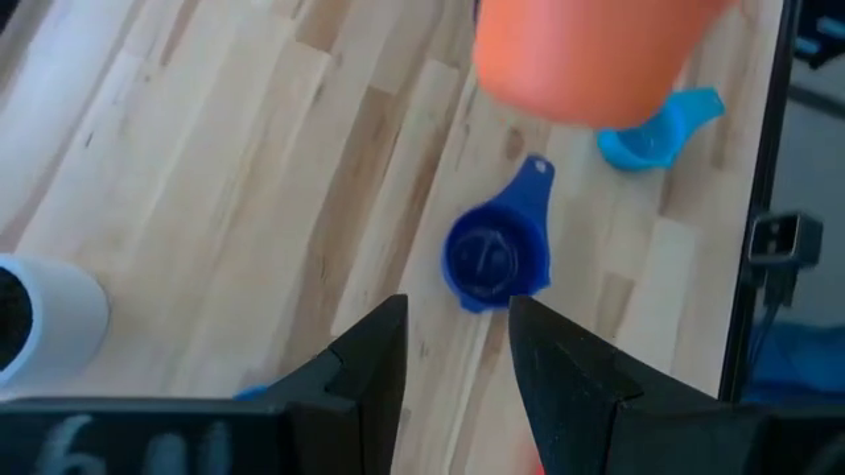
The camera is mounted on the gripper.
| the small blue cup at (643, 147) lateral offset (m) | right by 0.202 |
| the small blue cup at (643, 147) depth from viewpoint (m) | 0.416 |
